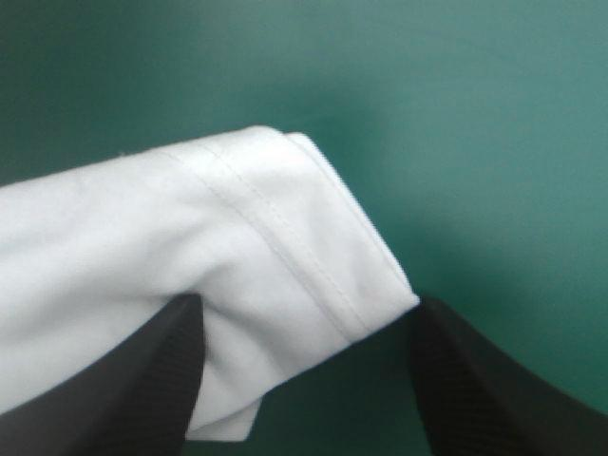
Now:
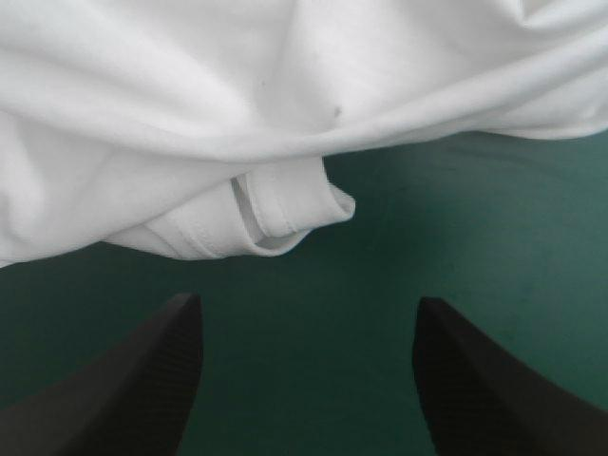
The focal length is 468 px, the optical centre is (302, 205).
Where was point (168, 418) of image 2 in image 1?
on the gripper
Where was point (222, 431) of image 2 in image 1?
out of view
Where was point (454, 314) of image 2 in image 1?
on the gripper
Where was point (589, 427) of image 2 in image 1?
on the gripper
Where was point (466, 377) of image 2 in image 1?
on the gripper
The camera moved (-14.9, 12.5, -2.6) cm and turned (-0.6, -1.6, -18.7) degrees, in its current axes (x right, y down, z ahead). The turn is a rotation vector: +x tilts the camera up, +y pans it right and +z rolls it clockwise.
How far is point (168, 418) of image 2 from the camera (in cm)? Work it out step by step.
Match in image 1: it moves with the camera, so can't triangulate
Depth ≈ 9.8 cm
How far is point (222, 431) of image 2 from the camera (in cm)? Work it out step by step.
Match in image 1: out of view, so can't triangulate
Depth ≈ 20.6 cm
